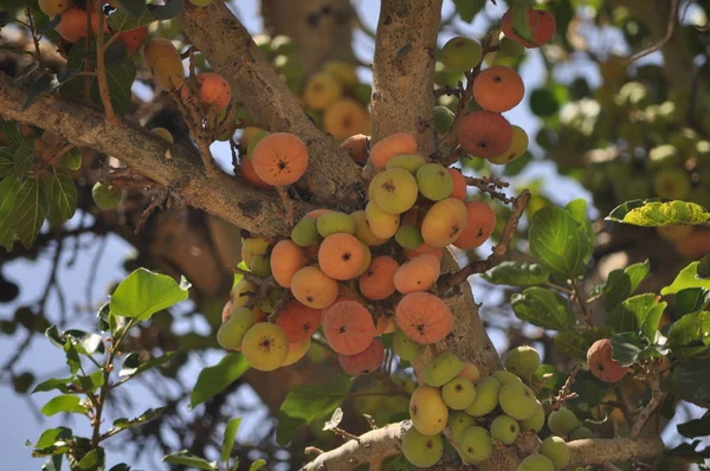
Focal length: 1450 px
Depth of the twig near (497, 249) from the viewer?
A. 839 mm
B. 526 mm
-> A.
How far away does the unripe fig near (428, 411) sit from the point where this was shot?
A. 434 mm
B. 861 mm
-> B.
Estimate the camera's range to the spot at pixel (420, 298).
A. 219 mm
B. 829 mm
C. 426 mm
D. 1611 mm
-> B.
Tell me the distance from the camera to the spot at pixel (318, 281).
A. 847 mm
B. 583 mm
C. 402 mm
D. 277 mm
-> A.
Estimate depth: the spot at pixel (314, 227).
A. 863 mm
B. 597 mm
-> A.
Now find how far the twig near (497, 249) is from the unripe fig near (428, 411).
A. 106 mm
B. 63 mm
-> A.
